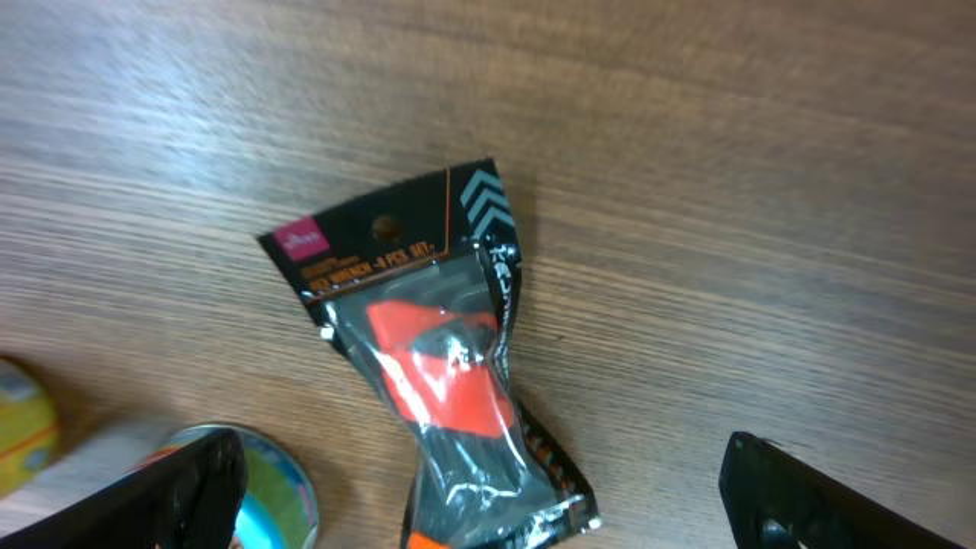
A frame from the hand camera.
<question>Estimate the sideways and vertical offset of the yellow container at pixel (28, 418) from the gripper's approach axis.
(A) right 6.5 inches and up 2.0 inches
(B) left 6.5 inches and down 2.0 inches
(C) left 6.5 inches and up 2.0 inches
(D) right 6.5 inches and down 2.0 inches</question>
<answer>B</answer>
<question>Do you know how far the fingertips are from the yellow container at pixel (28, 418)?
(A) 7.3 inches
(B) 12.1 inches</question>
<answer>A</answer>
